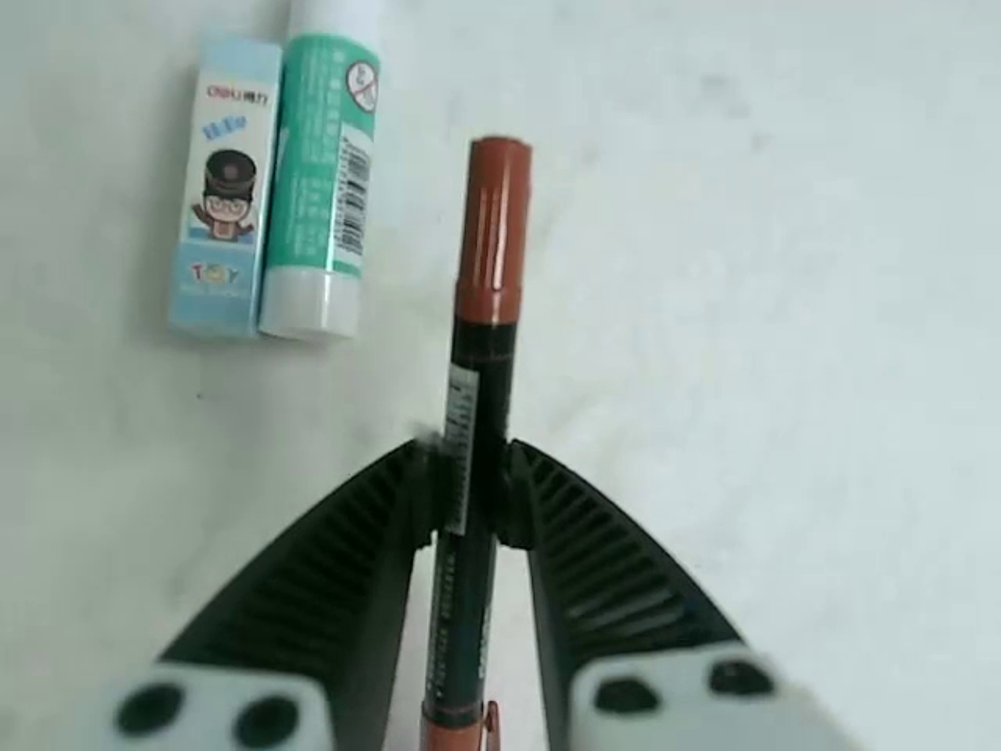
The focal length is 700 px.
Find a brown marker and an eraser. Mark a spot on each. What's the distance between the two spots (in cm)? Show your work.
Brown marker: at (491, 266), depth ≈ 12.3 cm
Eraser: at (227, 188), depth ≈ 14.3 cm
Difference across the image ≈ 5.7 cm
Depth difference = 14.3 - 12.3 = 2.0 cm
Distance = √(difference across the image² + depth difference²) = √(5.7² + 2.0²) = 6.0 cm
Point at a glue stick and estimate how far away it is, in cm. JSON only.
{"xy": [322, 188], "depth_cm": 14.4}
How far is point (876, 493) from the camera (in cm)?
19.4
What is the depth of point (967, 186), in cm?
21.0
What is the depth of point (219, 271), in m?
0.142
